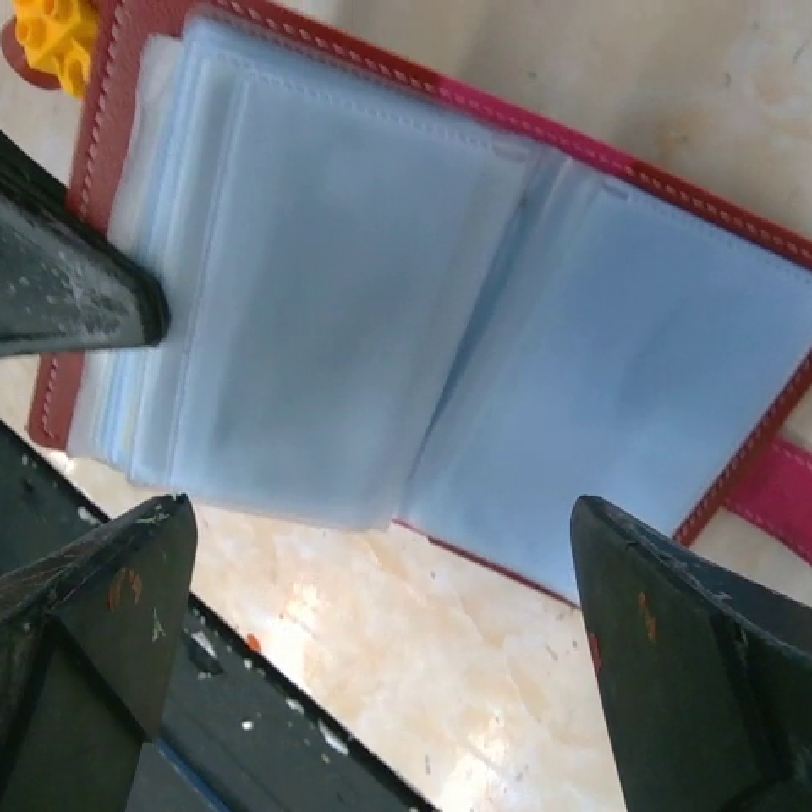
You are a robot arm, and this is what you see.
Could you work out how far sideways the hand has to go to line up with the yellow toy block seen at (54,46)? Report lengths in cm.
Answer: 11.2 left
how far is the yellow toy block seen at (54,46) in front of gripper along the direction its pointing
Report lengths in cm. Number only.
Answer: 17.4
